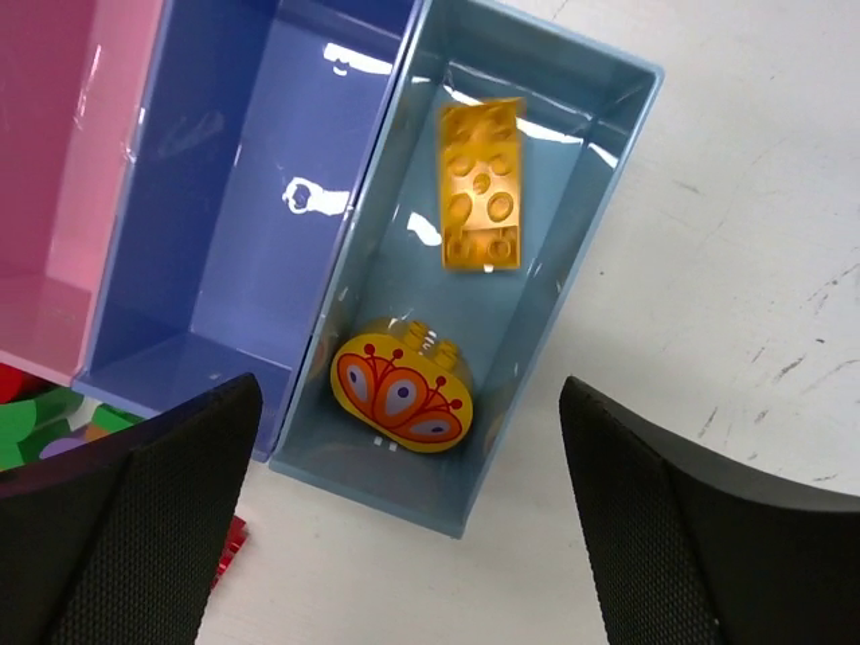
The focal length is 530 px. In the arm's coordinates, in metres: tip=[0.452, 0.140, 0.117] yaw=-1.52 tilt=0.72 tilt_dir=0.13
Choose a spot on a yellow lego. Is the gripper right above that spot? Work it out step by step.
Yellow lego: pixel (401, 379)
Where the gripper would land: (428, 337)
Gap right in the image ~ -0.010 m
Gap up in the image ~ -0.016 m
Image right, in the arm's axes = (cos(yaw), sin(yaw)) = (cos(-1.52), sin(-1.52)) = (0.051, -0.999)
Image up, in the arm's axes = (-sin(yaw), cos(yaw)) = (0.999, 0.051)
Move = gap right * image right + gap up * image up = -0.010 * (0.051, -0.999) + (-0.016) * (0.999, 0.051) = (-0.016, 0.009) m
Target = tip + move = (0.452, 0.140) + (-0.016, 0.009) = (0.436, 0.149) m
Length of the move = sqrt((-0.016)**2 + 0.009**2) = 0.018 m
Lined up (within 0.02 m)? 0.018 < 0.02, so yes
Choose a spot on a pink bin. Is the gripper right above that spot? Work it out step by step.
Pink bin: pixel (73, 57)
Where the gripper would land: (428, 337)
Gap right in the image ~ -0.153 m
Gap up in the image ~ 0.117 m
Image right, in the arm's axes = (cos(yaw), sin(yaw)) = (cos(-1.52), sin(-1.52)) = (0.051, -0.999)
Image up, in the arm's axes = (-sin(yaw), cos(yaw)) = (0.999, 0.051)
Move = gap right * image right + gap up * image up = -0.153 * (0.051, -0.999) + 0.117 * (0.999, 0.051) = (0.109, 0.159) m
Target = tip + move = (0.452, 0.140) + (0.109, 0.159) = (0.561, 0.299) m
Length of the move = sqrt(0.109**2 + 0.159**2) = 0.193 m
Lined up (within 0.02 m)? 0.193 >= 0.02, so no
